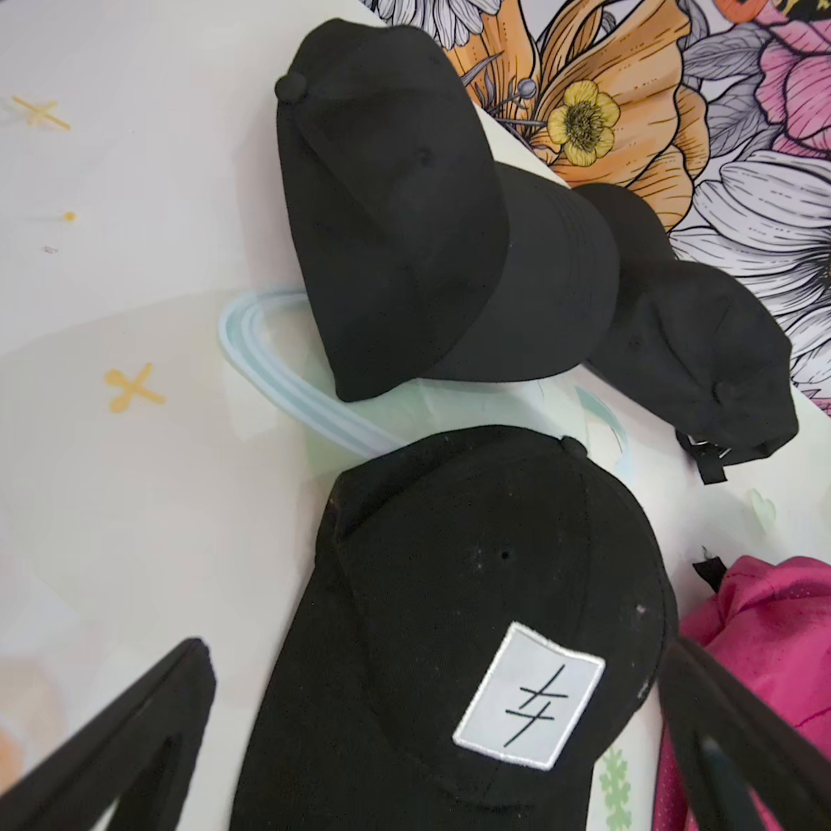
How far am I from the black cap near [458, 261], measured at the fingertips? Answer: The black cap near [458, 261] sits 180 millimetres from the gripper's fingertips.
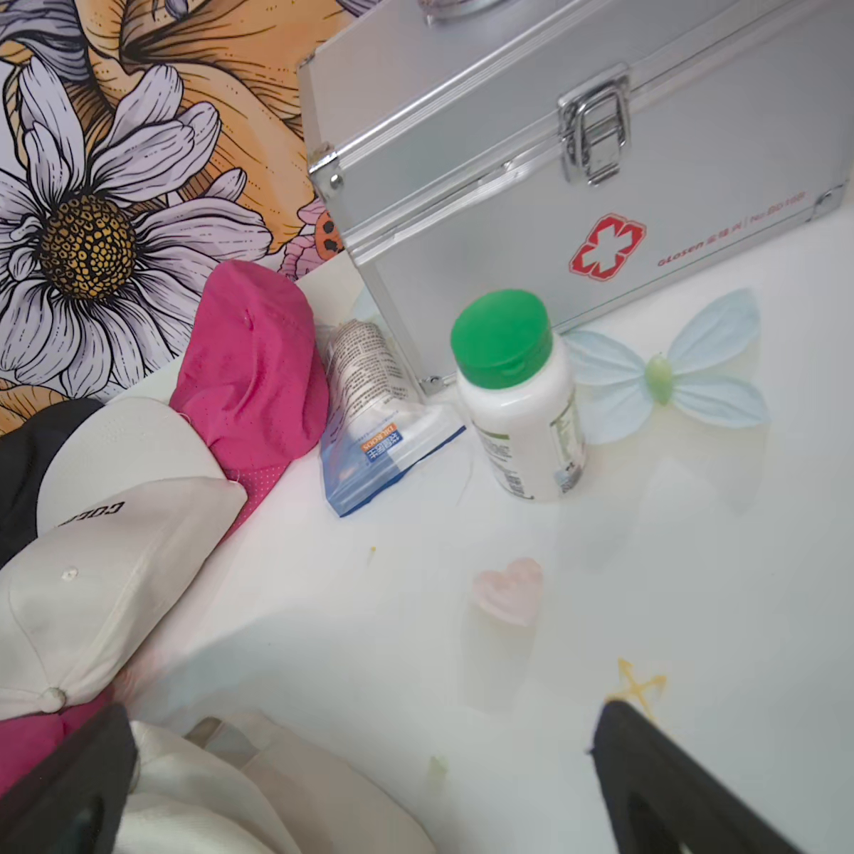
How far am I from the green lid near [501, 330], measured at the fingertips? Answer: The green lid near [501, 330] sits 148 millimetres from the gripper's fingertips.
